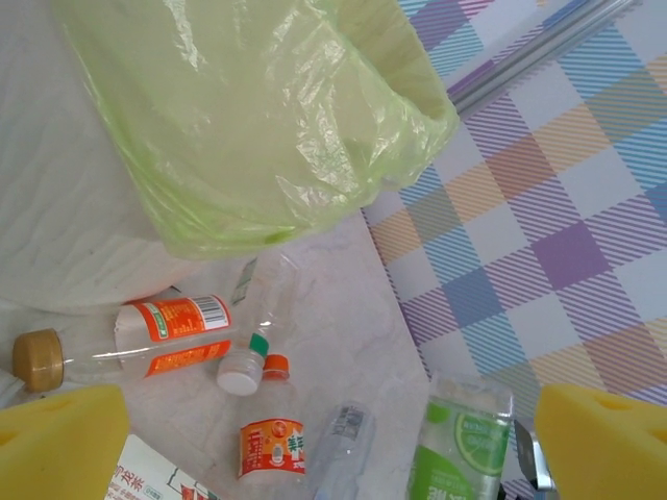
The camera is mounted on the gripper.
Input: Would a rightward sideways sweep of the gripper, in the camera's view, be the direction that could clip the gold cap at (38, 351)?
Options: yes | no
Output: no
Input: If this photo were rotated 90 degrees clockwise, would the barcode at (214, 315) be below or above the gold cap at (38, 351)?
Options: above | below
Output: below
